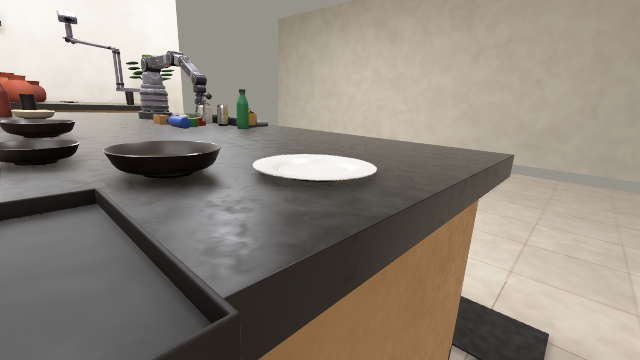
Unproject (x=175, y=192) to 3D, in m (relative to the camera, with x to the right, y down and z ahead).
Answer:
(-0.227, 0.020, 0.459)

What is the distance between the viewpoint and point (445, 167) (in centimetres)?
74.7

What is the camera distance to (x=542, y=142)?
222.41 inches

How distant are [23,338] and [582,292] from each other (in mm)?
2466

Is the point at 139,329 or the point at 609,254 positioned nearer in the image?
the point at 139,329

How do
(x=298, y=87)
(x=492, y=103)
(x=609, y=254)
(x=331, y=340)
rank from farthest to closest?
1. (x=298, y=87)
2. (x=492, y=103)
3. (x=609, y=254)
4. (x=331, y=340)

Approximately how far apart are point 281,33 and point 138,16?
5097 millimetres

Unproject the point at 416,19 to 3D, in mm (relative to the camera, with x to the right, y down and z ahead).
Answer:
(2278, -3789, 6882)

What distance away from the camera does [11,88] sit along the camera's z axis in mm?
3728

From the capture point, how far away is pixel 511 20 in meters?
5.674

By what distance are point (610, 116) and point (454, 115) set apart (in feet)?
8.382

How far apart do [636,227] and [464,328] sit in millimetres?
2815

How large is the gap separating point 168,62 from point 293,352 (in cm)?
174.8

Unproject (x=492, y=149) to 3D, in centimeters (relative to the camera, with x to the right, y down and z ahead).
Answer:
(369.5, -65.3, 624.4)

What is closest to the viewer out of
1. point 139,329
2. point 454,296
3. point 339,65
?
point 139,329

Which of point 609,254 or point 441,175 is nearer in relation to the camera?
point 441,175

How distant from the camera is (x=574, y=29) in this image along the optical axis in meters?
5.098

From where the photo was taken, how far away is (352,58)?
8237 mm

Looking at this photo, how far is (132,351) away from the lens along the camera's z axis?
13.7 cm

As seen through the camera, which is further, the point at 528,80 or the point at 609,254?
the point at 528,80

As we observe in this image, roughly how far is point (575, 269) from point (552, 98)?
15.655 feet

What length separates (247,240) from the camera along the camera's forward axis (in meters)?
0.311

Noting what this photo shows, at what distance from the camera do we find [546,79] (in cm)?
546.0
